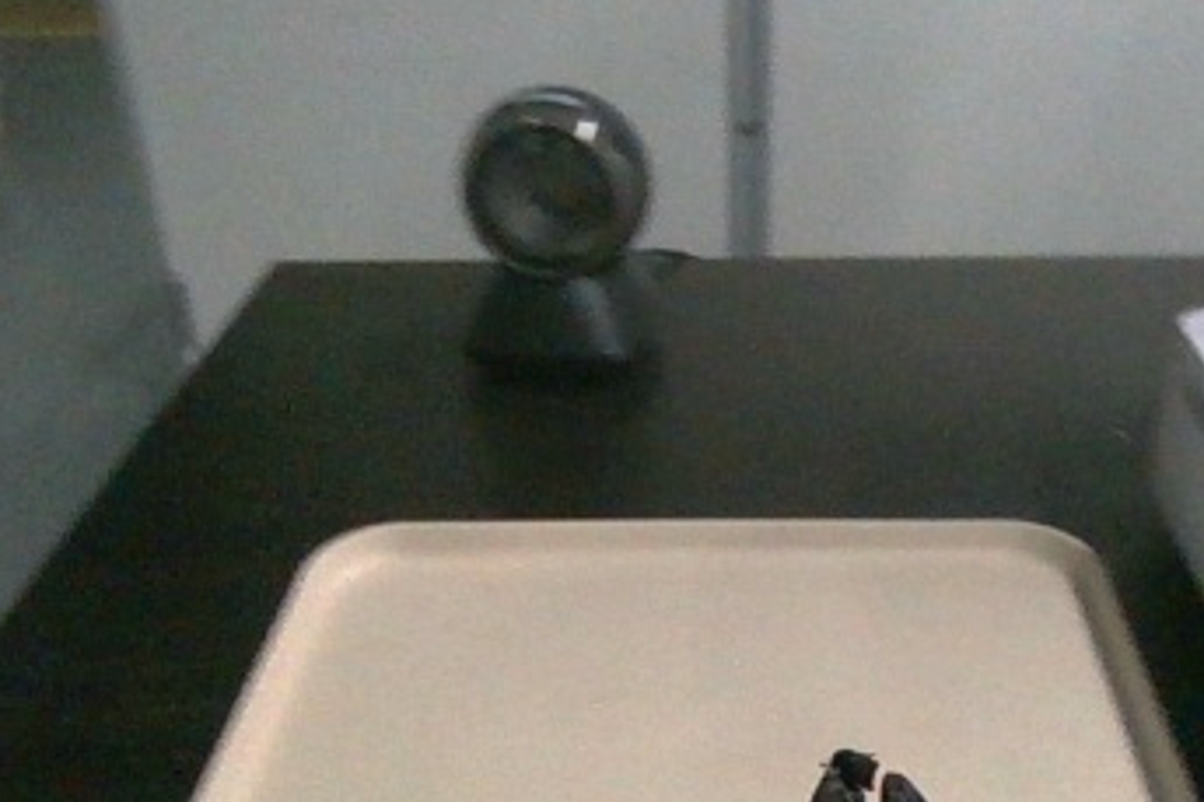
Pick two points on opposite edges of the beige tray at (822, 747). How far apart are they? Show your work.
Real size: about 30.3 cm
Endpoints: (219, 746), (1174, 749)
Size in the image = sqrt((1174 - 219)^2 + (749 - 746)^2) = 955 px
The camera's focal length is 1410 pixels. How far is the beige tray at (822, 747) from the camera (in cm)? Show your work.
Distance from the camera = focal length * real size / size in the image = 1410 * 30.3 / 955 = 44.7 cm
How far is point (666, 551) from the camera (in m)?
0.564
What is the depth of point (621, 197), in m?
0.663
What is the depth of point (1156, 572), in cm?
54.7
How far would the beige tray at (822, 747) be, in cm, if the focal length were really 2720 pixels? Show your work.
Distance from the camera = focal length * real size / size in the image = 2720 * 30.3 / 955 = 86.3 cm
